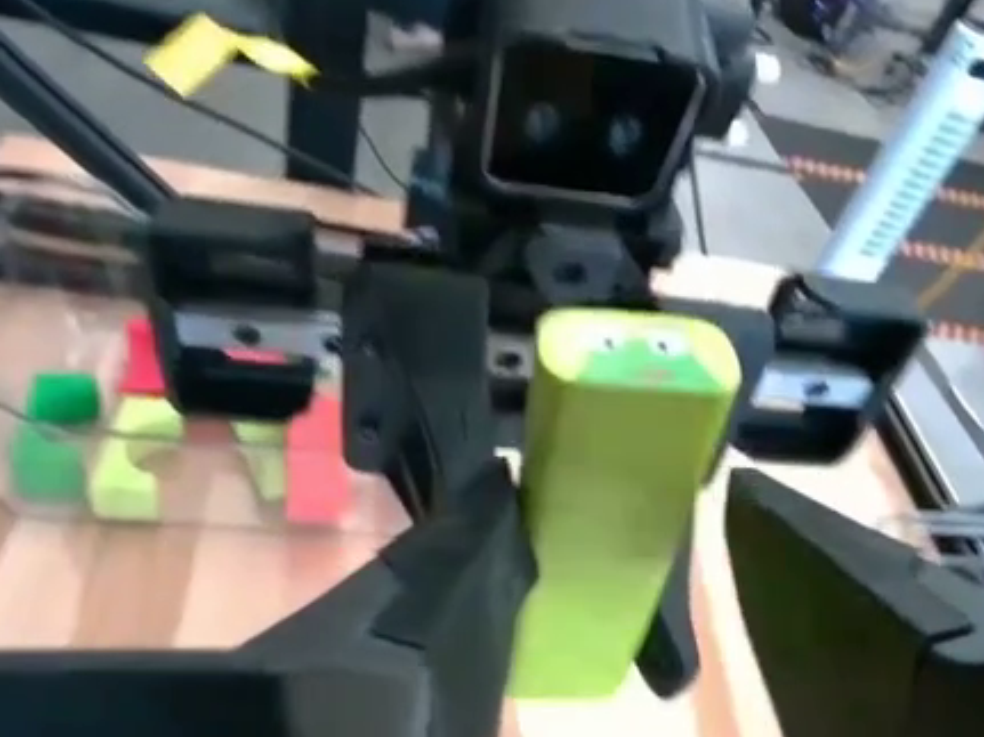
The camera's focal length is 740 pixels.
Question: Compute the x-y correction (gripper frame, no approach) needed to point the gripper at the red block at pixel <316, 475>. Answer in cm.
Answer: Left 14.7cm and down 14.4cm.

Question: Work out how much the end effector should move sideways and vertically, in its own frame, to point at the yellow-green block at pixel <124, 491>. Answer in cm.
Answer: Left 23.5cm and down 13.6cm.

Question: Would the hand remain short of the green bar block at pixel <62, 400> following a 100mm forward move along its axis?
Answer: Yes.

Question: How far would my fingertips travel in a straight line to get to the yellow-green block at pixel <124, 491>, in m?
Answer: Around 0.357m.

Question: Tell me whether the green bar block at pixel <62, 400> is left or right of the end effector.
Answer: Left.

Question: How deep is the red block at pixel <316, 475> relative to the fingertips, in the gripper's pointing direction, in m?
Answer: Around 0.264m.

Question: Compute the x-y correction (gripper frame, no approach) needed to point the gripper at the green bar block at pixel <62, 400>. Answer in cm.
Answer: Left 28.2cm and down 10.1cm.

